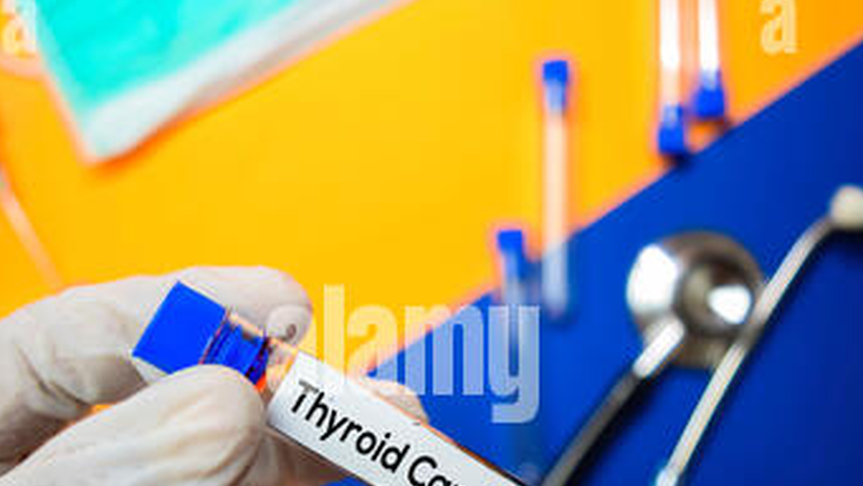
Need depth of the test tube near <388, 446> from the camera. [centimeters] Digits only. 16
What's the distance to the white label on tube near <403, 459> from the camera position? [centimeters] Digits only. 16
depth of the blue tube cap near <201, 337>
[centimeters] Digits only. 16
